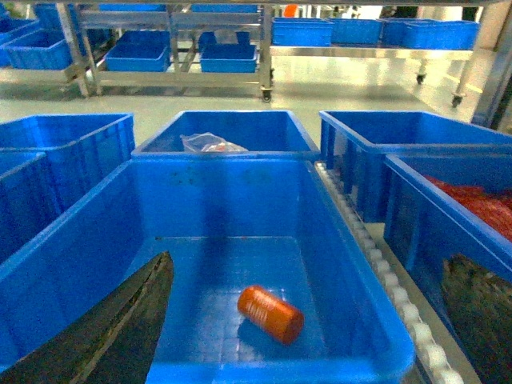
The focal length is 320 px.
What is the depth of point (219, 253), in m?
0.58
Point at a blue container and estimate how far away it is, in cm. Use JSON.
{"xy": [270, 134], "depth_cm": 97.2}
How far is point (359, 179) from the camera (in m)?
0.68
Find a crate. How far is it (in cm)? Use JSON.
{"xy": [358, 139], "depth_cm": 64.7}
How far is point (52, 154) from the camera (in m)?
0.61
